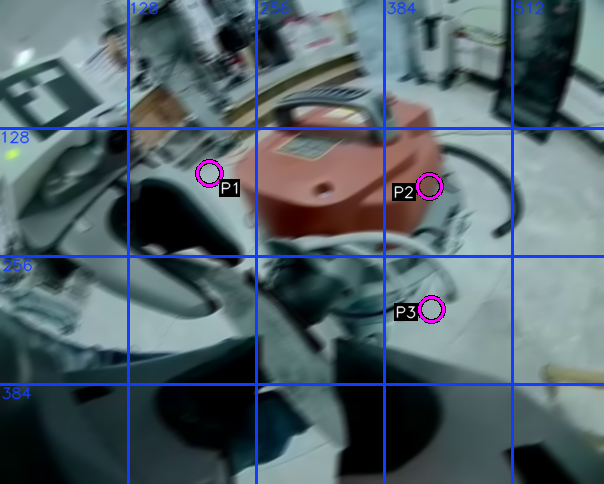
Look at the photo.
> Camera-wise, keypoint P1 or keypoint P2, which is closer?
keypoint P2
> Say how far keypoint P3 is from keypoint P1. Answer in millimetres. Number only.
1536
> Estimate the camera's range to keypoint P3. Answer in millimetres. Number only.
427
